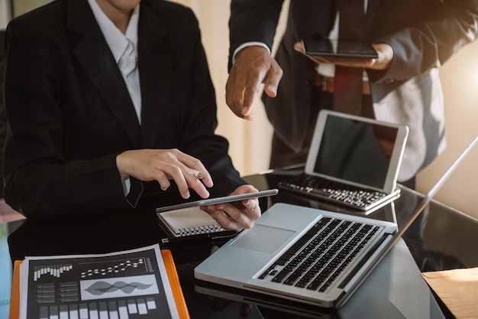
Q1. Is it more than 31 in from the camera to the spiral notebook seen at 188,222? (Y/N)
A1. Y.

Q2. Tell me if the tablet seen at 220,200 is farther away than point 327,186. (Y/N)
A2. N.

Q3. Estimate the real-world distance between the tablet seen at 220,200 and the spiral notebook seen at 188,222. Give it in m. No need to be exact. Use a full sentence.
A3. The distance from the tablet seen at 220,200 to the spiral notebook seen at 188,222 is 0.16 m.

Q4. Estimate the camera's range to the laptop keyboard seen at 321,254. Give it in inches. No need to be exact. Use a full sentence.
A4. Looking through the camera, the laptop keyboard seen at 321,254 is about 63 in away.

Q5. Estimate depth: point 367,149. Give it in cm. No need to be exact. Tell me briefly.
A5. Point 367,149 sits 198 cm from the camera.

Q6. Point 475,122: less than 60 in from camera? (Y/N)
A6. N.

